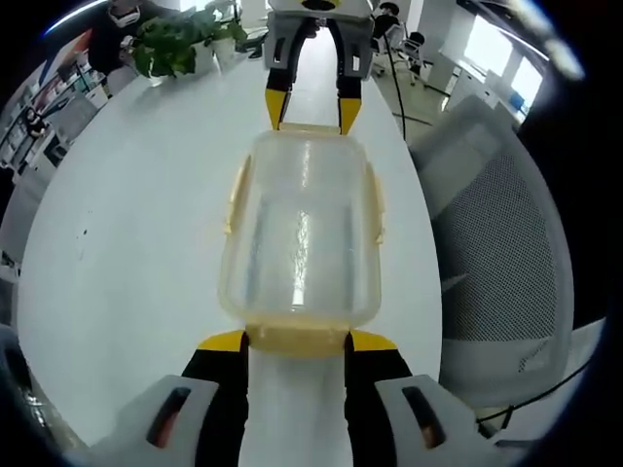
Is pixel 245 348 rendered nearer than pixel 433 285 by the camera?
Yes

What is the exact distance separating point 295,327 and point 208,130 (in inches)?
14.44

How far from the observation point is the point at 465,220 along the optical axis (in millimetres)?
243

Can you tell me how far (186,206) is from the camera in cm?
24.9

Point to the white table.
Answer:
(127,224)

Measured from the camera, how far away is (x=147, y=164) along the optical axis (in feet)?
0.929

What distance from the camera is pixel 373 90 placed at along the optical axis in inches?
16.43

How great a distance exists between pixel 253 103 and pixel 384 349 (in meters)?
0.453

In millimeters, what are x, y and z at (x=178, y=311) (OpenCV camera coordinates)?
(-145, 88, 193)

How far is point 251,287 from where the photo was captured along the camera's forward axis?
166 mm

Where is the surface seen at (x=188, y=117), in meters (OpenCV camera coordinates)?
(-0.255, -0.257, 0.342)

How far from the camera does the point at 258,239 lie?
184mm

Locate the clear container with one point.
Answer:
(301, 238)

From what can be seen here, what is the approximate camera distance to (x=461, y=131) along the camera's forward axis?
9.04 inches

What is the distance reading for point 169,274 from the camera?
0.210 metres

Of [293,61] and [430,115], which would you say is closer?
[293,61]

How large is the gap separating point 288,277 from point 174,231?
6.91 inches

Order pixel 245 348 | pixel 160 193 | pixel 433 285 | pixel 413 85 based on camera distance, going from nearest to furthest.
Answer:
pixel 245 348
pixel 433 285
pixel 160 193
pixel 413 85

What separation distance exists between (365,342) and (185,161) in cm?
34.8
